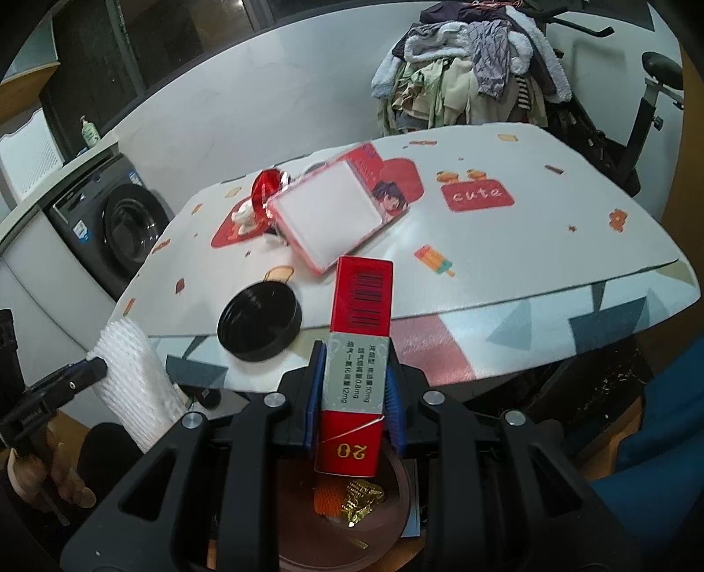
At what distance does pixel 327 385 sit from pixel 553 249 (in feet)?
0.90

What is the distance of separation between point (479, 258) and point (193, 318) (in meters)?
0.36

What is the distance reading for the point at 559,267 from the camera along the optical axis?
21.4 centimetres

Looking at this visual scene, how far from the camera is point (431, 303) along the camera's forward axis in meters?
0.24

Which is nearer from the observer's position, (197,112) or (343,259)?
(343,259)

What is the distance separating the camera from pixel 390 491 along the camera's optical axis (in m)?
0.42

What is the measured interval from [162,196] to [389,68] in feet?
4.23

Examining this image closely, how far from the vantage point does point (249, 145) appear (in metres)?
1.12

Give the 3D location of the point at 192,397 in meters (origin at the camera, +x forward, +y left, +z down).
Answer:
(0.796, 0.578, 0.419)

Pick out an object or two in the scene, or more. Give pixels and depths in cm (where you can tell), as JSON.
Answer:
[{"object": "bin", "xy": [348, 519]}, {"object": "red cigarette box", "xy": [359, 348], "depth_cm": 9.8}, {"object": "pink-rimmed case", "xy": [330, 216], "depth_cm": 29.0}, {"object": "washing machine", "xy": [115, 229]}, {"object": "exercise bike", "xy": [651, 97]}, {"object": "table", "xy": [506, 247], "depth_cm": 25.4}]

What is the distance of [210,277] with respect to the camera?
0.37m

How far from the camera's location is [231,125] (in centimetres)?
103.1

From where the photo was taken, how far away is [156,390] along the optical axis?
14.7 cm

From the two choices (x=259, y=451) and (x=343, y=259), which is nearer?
(x=259, y=451)

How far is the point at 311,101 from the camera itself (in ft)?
3.42

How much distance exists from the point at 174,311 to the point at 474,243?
0.42m

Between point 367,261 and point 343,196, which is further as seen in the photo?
point 343,196

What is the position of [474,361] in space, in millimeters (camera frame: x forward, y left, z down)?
(196, -99, 64)
